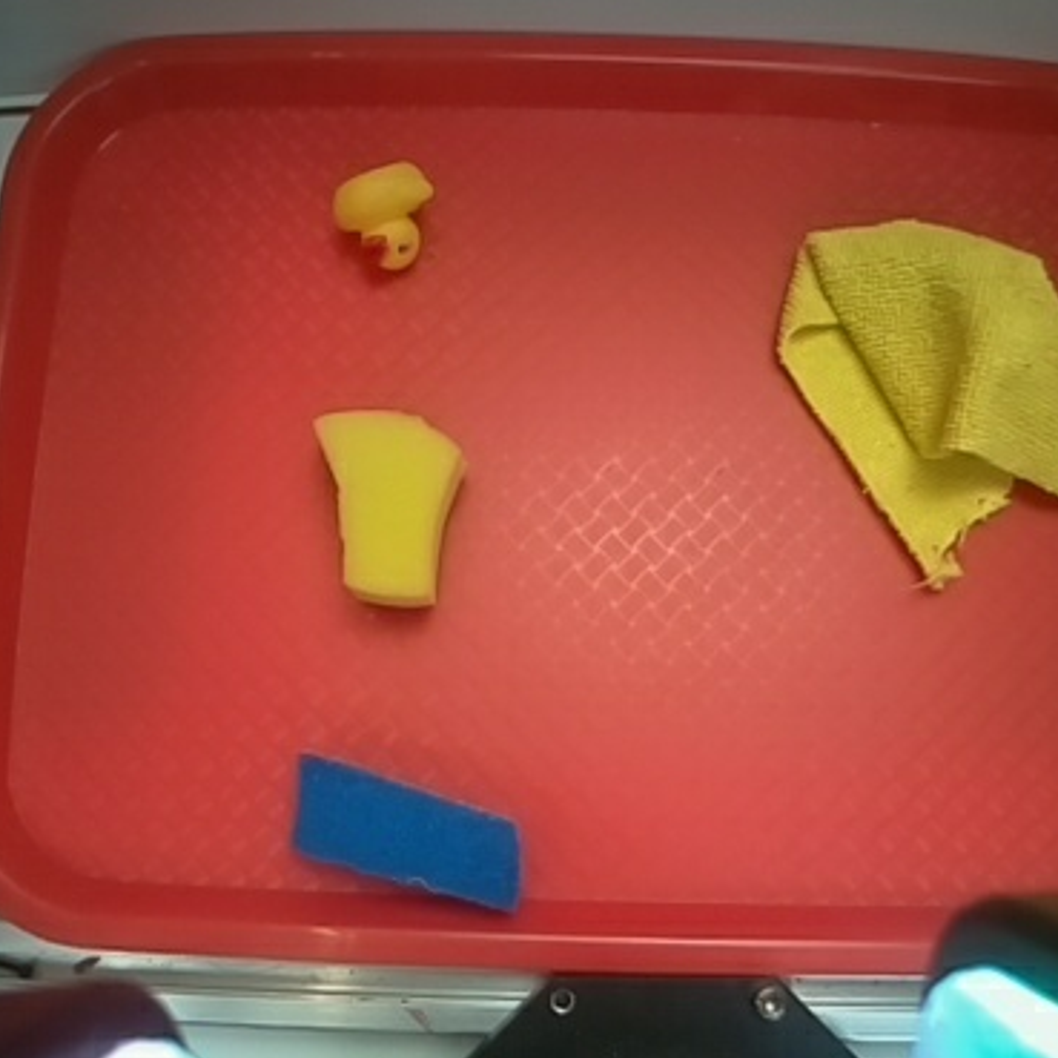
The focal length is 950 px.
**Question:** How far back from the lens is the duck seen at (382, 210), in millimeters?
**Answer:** 300 mm.

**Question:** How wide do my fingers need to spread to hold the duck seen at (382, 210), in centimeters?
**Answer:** 2.6 cm.

